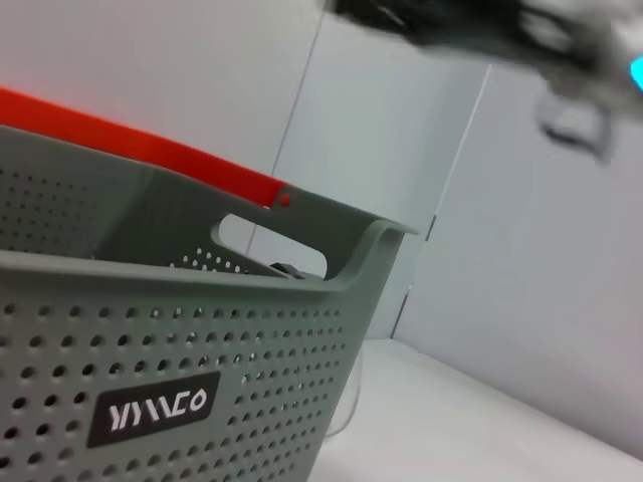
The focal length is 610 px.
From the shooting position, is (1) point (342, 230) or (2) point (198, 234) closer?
(1) point (342, 230)

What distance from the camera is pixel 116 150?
47.0 cm

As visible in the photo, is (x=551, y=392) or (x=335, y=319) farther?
(x=551, y=392)

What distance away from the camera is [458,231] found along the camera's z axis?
3.079 feet

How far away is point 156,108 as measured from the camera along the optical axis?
50.1 centimetres

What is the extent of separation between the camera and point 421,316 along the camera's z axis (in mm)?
958

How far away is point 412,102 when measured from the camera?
79.8cm

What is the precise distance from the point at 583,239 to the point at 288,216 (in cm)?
55.8

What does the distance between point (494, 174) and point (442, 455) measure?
1.584 ft

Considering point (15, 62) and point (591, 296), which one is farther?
point (591, 296)

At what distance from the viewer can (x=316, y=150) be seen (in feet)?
2.220

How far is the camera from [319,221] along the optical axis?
42.3 centimetres

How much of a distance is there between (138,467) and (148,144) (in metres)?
0.306

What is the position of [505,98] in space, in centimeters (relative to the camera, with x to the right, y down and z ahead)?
(28.4, -21.8, 91.9)

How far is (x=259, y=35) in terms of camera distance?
55.9 centimetres

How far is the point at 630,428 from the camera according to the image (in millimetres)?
796

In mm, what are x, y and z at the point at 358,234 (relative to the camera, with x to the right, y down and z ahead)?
(28, -7, 401)

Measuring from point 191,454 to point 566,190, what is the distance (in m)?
0.742

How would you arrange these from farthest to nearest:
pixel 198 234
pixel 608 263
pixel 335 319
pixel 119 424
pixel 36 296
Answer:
1. pixel 608 263
2. pixel 198 234
3. pixel 335 319
4. pixel 119 424
5. pixel 36 296

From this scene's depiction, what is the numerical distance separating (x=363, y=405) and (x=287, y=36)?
0.374 meters

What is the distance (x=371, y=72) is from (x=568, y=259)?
15.27 inches

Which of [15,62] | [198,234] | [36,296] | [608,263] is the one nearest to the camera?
[36,296]

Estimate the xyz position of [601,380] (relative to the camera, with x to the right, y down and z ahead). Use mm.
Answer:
(379, 179, 819)
